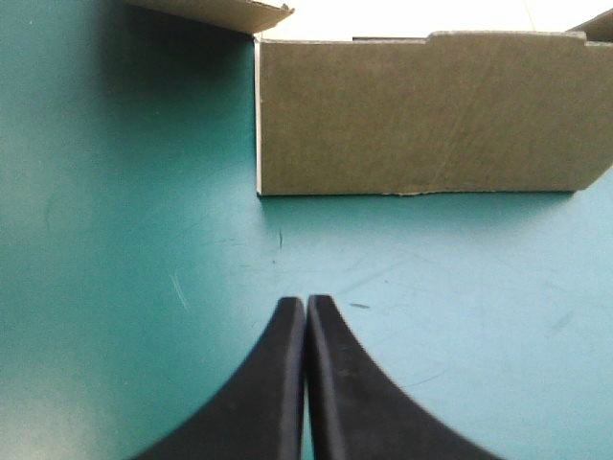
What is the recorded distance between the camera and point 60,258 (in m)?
0.198

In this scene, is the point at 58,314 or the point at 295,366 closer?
the point at 295,366

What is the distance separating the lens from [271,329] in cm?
9.7

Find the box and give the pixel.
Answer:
(421, 115)

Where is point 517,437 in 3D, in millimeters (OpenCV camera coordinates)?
(90, 97, 200)

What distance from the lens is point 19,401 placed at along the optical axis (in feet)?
0.589

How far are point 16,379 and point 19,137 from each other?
0.339 ft

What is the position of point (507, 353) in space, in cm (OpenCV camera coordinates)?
(9.0, 6.5, 21.2)

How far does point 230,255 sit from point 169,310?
0.111 ft

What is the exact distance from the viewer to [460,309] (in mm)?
215

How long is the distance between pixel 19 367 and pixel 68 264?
42 mm

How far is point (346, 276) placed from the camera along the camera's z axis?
0.213 meters

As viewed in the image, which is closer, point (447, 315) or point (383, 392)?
point (383, 392)

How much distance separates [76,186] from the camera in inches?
8.15

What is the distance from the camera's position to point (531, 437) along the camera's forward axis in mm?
201

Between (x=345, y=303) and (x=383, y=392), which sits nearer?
(x=383, y=392)

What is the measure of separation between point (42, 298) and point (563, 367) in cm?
22.4

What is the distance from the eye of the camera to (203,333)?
0.654ft
